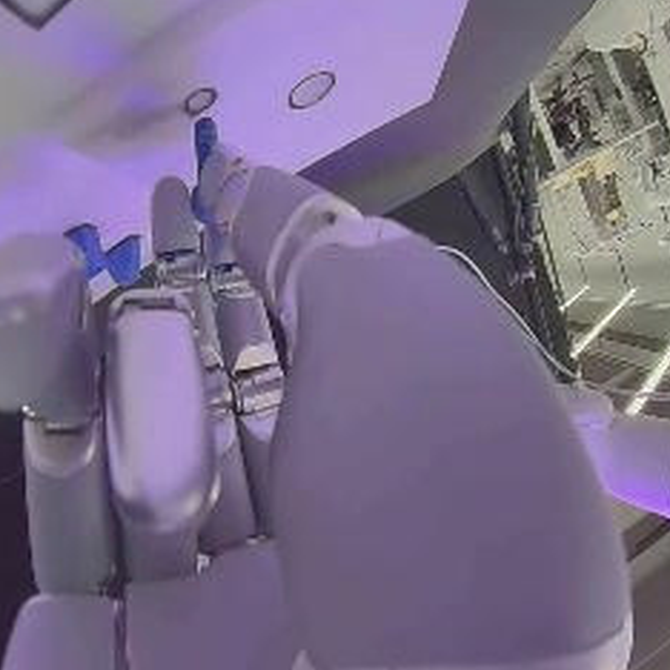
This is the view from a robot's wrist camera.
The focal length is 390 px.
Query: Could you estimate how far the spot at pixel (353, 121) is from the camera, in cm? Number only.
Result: 22.1
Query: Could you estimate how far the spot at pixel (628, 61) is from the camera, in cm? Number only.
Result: 230.3
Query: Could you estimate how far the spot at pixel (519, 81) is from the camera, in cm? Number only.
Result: 30.9
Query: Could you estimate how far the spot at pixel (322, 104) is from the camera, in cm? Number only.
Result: 17.5
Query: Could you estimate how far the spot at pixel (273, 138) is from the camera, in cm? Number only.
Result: 18.2
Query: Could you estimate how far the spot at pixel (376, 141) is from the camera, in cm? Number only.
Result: 27.9
